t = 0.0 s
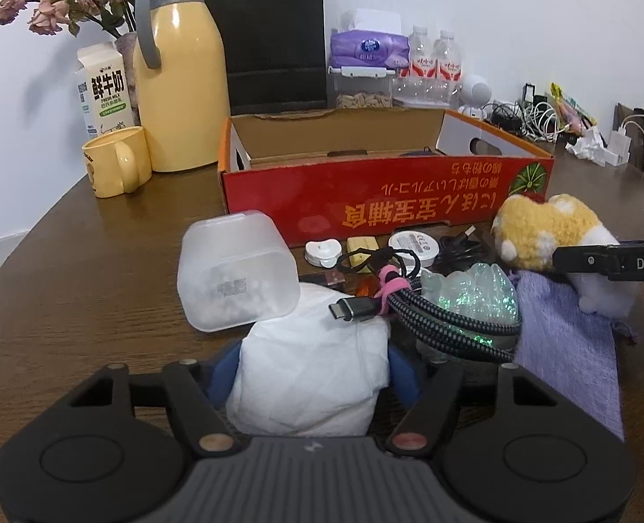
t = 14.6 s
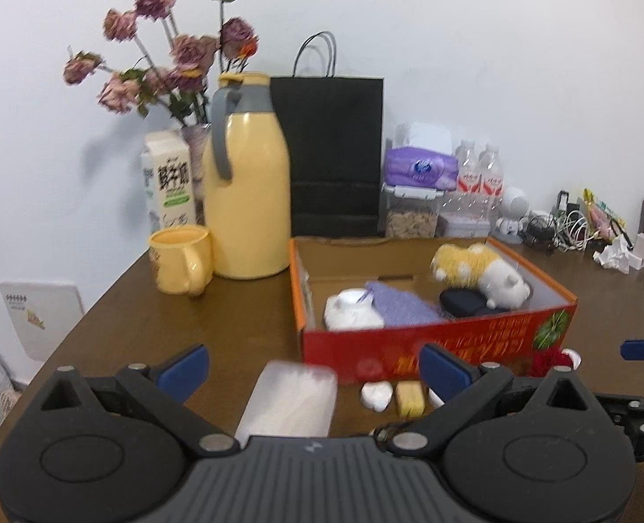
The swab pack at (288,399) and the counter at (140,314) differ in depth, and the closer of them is the swab pack.
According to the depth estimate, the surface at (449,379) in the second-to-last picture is 3.4 inches from the camera.
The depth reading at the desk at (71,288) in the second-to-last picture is 9.0 inches.
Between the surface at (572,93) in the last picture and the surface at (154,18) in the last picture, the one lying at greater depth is the surface at (572,93) in the last picture.
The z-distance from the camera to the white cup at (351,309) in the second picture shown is 14.9 inches.
